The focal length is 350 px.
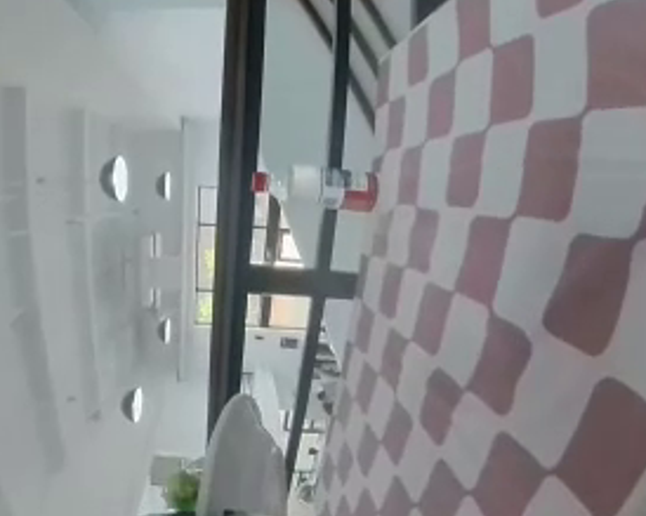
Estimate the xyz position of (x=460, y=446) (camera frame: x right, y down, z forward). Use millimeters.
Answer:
(162, 195, 363)

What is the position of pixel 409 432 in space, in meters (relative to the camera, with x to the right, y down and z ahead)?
(0.131, 0.235, 0.472)

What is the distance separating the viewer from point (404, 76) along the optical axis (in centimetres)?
60.3

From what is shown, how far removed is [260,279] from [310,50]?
1.860 meters

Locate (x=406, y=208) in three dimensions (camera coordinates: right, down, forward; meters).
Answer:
(0.128, -0.077, 0.579)

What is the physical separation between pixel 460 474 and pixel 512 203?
28.0cm

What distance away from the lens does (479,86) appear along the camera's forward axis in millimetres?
415

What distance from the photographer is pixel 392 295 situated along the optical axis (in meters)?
0.593

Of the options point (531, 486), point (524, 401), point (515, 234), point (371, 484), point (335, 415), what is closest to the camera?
point (531, 486)

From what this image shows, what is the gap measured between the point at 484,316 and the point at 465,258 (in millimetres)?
76

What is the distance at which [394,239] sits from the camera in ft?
1.999

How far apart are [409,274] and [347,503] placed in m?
0.450

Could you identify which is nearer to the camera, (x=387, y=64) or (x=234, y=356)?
(x=387, y=64)

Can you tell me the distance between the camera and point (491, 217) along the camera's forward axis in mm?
388

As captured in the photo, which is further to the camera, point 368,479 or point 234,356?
point 234,356

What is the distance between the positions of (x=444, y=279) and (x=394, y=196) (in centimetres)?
20.7

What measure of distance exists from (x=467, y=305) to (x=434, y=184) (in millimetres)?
176

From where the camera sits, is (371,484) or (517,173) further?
(371,484)

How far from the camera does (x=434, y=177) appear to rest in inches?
19.98

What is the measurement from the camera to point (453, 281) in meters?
0.441

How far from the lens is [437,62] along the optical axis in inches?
19.80

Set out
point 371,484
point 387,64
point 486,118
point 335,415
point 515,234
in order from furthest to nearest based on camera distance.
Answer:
point 335,415 → point 387,64 → point 371,484 → point 486,118 → point 515,234

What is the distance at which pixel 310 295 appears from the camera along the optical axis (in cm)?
82.9
